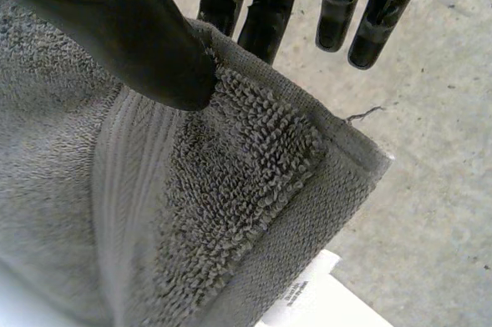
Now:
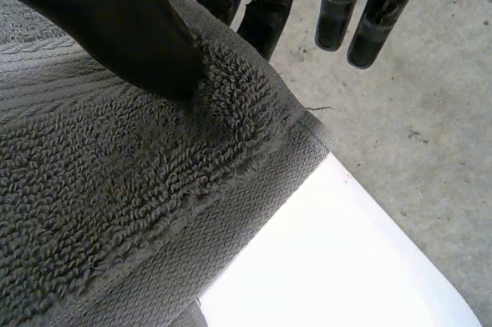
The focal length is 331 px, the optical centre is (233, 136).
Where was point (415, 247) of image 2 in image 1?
[365, 306]
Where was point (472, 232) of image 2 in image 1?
[398, 288]
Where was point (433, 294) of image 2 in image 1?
out of view
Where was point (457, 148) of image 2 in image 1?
[374, 233]
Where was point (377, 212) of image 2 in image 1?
[332, 287]
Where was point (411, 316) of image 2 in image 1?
out of view
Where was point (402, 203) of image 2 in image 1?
[349, 274]
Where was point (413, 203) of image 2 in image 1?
[356, 273]
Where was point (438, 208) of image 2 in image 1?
[373, 275]
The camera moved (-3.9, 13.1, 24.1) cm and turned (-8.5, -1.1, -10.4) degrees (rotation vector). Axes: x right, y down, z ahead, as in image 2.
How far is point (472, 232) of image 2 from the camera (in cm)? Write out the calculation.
Match in image 1: (398, 288)
Lens distortion: small
With the camera's turn undone = (398, 288) rotated by (8.5, 1.1, 10.4) degrees = (371, 259)
Disparity in x = 371 - 472 = -101 px
Pixels from centre = 371 - 233 = 138 px
Depth = (focal length * move right - pixels from centre * move ahead) / disparity = (331 * (-3.9) - 138 * 24.1) / (-101) = (-1290.9 - 3325.8) / (-101) = -4616.7 / (-101) = 45.7 cm
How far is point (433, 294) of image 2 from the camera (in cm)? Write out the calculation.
Match in image 1: out of view, so can't triangulate
Depth by eye ≈ 36.9 cm
